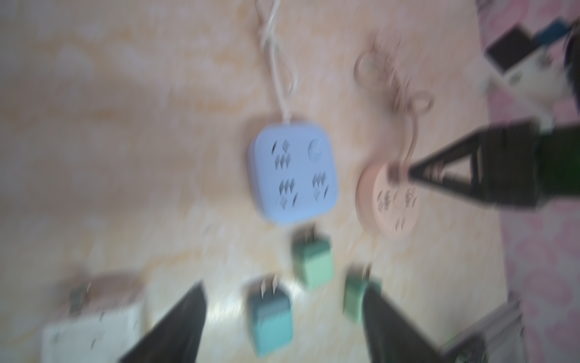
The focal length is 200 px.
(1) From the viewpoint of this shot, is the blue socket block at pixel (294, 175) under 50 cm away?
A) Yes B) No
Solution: A) Yes
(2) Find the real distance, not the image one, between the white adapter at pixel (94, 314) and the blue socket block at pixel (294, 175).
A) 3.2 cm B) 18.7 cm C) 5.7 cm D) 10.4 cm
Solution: B) 18.7 cm
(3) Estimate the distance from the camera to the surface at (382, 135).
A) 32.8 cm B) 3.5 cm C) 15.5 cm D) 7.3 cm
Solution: A) 32.8 cm
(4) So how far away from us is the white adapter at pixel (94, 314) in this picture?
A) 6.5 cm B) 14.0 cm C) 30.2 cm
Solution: B) 14.0 cm
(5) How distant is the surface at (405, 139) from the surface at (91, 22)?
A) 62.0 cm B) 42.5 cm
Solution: B) 42.5 cm
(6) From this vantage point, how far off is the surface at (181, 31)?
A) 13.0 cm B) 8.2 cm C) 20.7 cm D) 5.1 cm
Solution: C) 20.7 cm
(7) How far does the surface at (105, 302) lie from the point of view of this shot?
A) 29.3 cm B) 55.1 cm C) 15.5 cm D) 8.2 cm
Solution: C) 15.5 cm
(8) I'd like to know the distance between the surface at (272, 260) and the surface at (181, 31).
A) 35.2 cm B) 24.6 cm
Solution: B) 24.6 cm
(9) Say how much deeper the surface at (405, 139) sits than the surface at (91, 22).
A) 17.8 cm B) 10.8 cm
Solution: A) 17.8 cm
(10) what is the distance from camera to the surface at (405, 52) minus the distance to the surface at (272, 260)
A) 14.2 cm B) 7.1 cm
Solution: A) 14.2 cm
